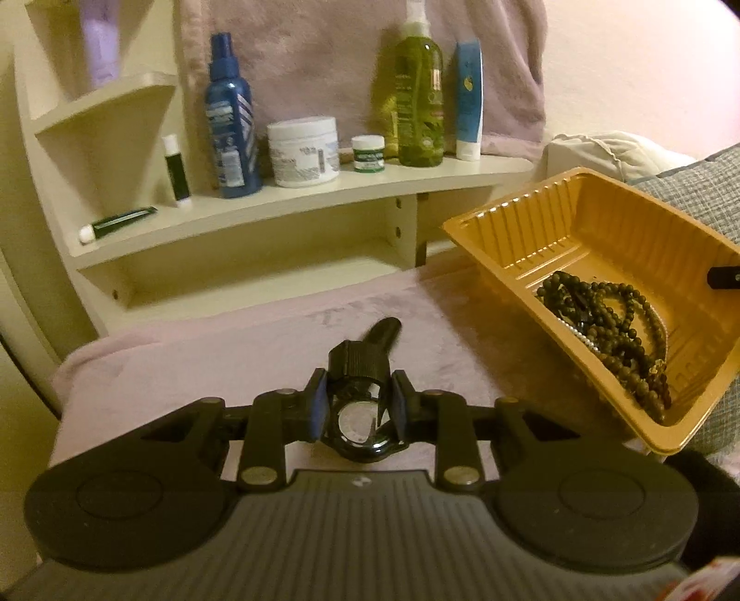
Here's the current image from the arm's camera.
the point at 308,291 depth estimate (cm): 33.7
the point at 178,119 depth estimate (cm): 27.2
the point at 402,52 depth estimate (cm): 26.5
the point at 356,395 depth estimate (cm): 13.3
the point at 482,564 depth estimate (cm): 3.7
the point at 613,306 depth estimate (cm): 24.4
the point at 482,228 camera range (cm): 30.8
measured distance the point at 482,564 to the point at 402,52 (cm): 35.3
